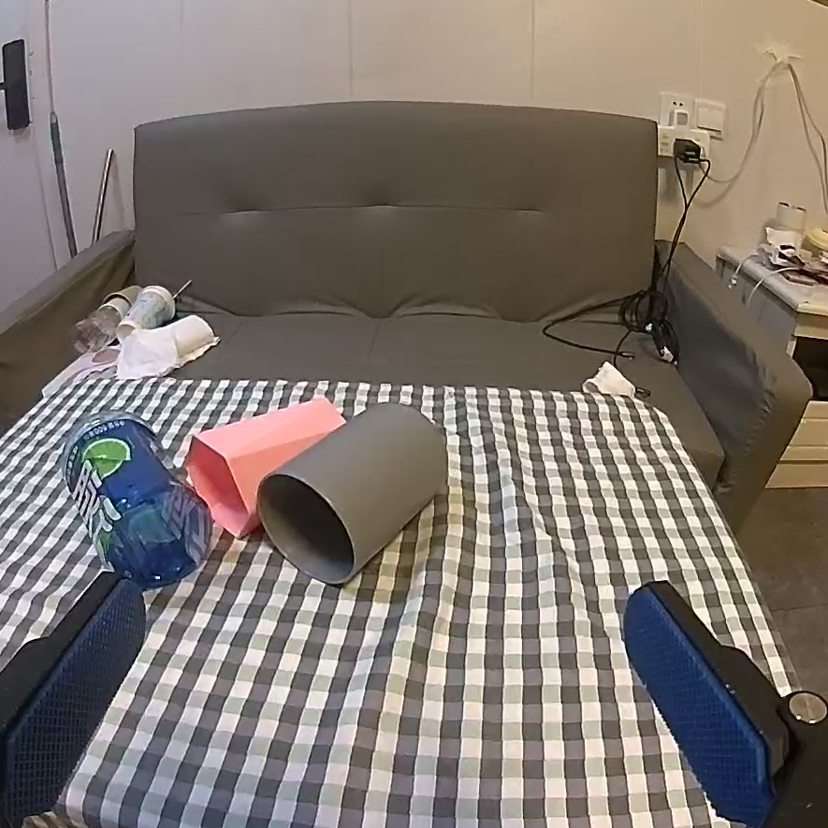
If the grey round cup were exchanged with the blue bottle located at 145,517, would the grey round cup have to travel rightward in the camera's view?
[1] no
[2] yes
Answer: [1]
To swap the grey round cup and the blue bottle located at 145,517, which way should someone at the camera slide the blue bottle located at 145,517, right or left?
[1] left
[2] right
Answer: [2]
